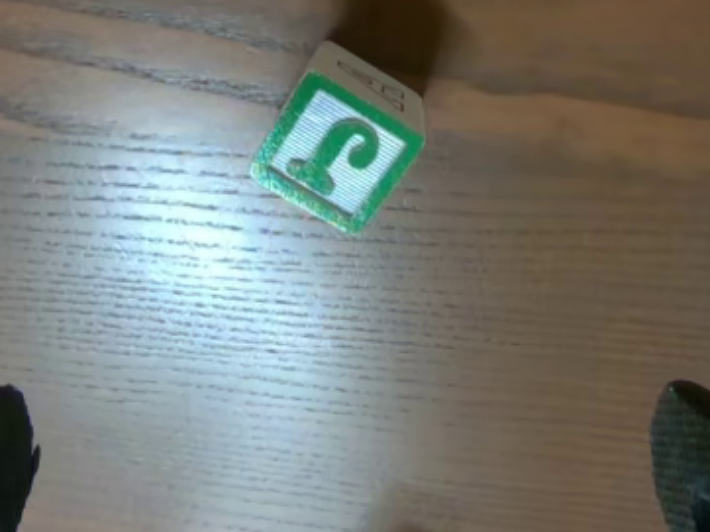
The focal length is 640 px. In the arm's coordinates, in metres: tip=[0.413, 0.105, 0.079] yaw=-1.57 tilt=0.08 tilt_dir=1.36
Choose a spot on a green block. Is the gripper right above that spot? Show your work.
Green block: at (338, 150)
Going straight down, the gripper lands at: (353, 246)
Offset right in the picture ≈ -0.003 m
Offset up in the picture ≈ 0.024 m
Picture right, in the arm's axes = (cos(yaw), sin(yaw)) = (cos(-1.57), sin(-1.57)) = (0.001, -1.000)
Picture up, in the arm's axes = (-sin(yaw), cos(yaw)) = (1.000, 0.001)
Move = offset right * picture right + offset up * picture up = -0.003 * (0.001, -1.000) + 0.024 * (1.000, 0.001) = (0.024, 0.003) m
Target = tip + move = (0.413, 0.105) + (0.024, 0.003) = (0.437, 0.108) m
Length of the move = sqrt(0.024^2 + 0.003^2) = 0.024 m
Lined up (within 0.02 m)? 0.024 >= 0.02, so no
